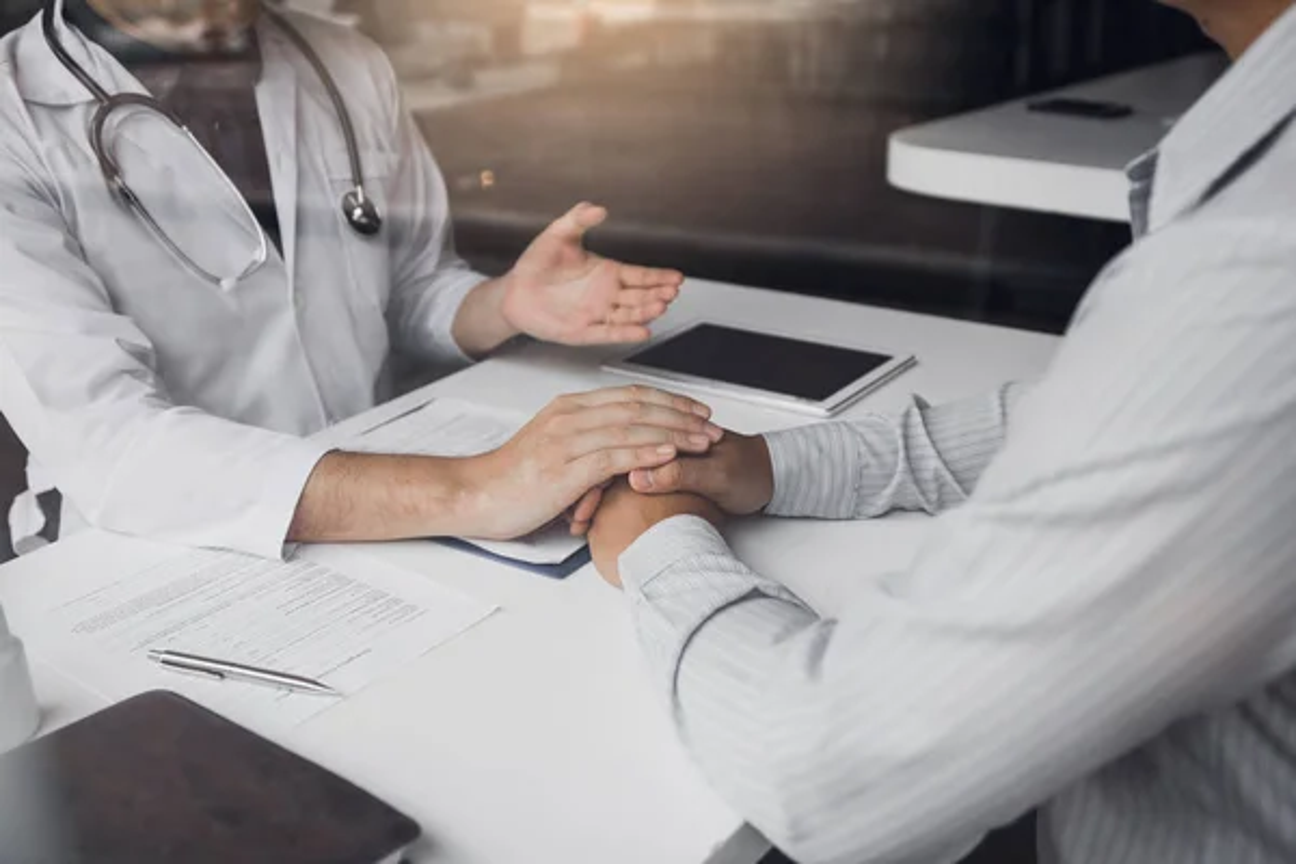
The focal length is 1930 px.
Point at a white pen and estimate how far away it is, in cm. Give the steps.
Location: (238, 672)
Edges: (150, 655), (340, 694)
Size in the image = √((340 − 150)² + (694 − 655)²) = 194 px
True size ≈ 12.4 cm
Depth = focal length × true size ÷ size in the image = 1930 × 12.4 ÷ 194 = 123.4 cm
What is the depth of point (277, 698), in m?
1.201
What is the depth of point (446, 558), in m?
1.381
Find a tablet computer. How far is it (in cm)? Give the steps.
Location: (763, 368)
Edges: (608, 363), (908, 368)
Size in the image = √((908 − 608)² + (368 − 363)²) = 300 px
True size ≈ 26.8 cm
Depth = focal length × true size ÷ size in the image = 1930 × 26.8 ÷ 300 = 172.4 cm
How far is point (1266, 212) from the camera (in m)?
0.969
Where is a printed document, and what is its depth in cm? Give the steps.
Location: (249, 629)
Edges: (29, 638), (491, 612)
Size in the image = √((491 − 29)² + (638 − 612)²) = 463 px
True size ≈ 31.1 cm
Depth = focal length × true size ÷ size in the image = 1930 × 31.1 ÷ 463 = 129.6 cm
